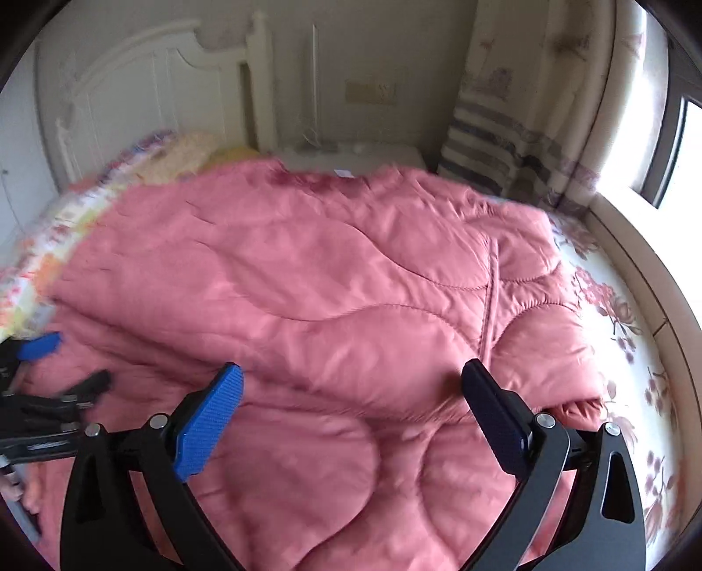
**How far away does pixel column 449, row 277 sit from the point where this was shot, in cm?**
It's 14.7 cm away.

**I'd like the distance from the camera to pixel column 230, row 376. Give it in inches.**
About 3.9 in.

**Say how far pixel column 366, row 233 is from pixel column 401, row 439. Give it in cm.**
Around 12.2 cm, point to point.

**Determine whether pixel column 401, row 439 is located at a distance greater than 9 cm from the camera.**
Yes.

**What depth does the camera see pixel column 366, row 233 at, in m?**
Roughly 0.168 m.

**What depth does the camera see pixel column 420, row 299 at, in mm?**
Approximately 138 mm.

